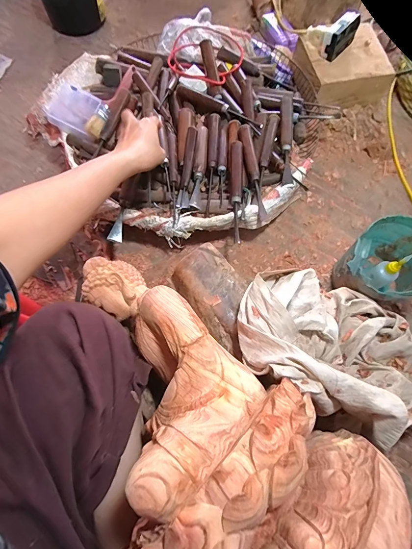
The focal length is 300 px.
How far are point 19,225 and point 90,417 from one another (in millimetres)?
183

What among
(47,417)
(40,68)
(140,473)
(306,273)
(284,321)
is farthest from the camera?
(40,68)

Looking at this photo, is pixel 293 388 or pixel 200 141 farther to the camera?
pixel 200 141

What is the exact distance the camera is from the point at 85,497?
291 mm

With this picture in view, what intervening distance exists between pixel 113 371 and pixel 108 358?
0.046 feet

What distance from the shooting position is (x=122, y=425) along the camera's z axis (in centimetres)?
31.1

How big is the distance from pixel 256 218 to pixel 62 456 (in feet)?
1.32

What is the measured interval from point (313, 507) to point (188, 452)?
0.341ft

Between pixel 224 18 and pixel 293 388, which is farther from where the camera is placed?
pixel 224 18

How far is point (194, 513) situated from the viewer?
206 mm

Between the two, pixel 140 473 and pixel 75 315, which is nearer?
pixel 140 473

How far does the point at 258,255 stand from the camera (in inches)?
21.09

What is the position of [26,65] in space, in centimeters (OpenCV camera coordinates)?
(-44.0, -51.2, 73.6)

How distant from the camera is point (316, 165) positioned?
1.965 feet

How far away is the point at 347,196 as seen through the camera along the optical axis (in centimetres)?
57.3

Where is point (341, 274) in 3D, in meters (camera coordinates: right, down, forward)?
(0.212, 0.000, 0.470)

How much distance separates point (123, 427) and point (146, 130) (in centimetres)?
37.4

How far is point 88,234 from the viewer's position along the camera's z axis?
559 mm

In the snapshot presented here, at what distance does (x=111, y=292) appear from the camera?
36.8 cm

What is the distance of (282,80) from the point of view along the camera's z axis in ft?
2.14

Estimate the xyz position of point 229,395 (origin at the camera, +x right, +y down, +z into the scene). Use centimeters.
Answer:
(2.2, 11.0, 27.3)

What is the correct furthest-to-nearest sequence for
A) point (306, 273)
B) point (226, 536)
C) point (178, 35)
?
point (178, 35) → point (306, 273) → point (226, 536)

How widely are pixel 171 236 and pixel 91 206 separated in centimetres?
17.4
